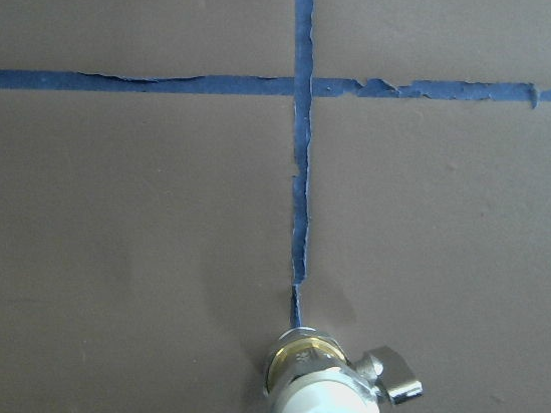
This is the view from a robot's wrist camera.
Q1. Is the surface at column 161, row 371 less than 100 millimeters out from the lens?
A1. No

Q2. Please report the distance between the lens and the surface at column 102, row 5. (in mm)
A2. 246

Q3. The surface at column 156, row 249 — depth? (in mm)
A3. 245

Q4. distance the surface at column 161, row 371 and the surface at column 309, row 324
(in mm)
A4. 81

